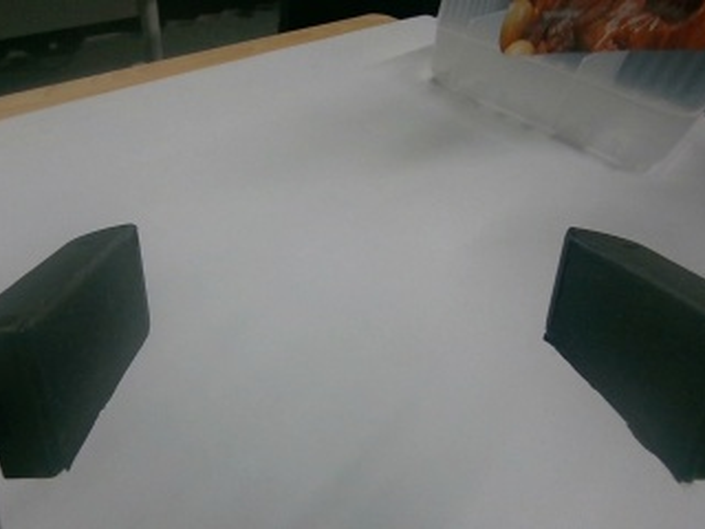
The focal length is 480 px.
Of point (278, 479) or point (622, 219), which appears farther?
point (622, 219)

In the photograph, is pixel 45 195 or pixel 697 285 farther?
pixel 45 195

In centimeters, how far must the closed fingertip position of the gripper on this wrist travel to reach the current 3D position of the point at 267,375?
11.5

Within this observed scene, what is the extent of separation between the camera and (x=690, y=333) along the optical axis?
0.071 m

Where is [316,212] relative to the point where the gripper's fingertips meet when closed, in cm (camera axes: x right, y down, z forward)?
(-2.0, -2.7, 18.7)

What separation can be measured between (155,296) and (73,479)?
89 mm

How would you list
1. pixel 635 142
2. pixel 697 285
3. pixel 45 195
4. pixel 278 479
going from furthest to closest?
1. pixel 635 142
2. pixel 45 195
3. pixel 278 479
4. pixel 697 285

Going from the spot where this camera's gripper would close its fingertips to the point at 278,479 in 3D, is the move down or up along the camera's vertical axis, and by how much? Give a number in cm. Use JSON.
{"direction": "down", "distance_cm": 8.4}

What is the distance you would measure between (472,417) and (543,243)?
0.144 metres

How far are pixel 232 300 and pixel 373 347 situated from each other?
0.236 feet

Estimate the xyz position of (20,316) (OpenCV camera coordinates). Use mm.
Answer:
(-43, 7, 59)

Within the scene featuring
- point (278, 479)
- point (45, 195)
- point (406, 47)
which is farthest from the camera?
point (406, 47)

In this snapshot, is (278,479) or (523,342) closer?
(278,479)

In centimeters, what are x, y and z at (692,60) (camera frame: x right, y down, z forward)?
(29.4, -17.7, 43.5)

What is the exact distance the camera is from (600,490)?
19.5cm

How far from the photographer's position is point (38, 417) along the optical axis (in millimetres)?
61

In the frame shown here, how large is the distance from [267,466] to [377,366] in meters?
0.067

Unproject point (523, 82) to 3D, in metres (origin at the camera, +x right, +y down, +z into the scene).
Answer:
(0.141, -0.152, 0.409)

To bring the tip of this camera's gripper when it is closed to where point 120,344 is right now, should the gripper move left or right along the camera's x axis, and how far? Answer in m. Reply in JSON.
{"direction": "left", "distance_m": 0.037}

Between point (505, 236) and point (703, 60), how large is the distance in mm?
286

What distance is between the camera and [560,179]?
37.1 centimetres

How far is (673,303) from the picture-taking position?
0.073 m

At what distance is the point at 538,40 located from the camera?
0.299 meters

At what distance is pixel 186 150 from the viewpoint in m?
0.320

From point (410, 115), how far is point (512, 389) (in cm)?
26.4

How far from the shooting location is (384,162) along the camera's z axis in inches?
13.78

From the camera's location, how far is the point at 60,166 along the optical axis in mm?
284
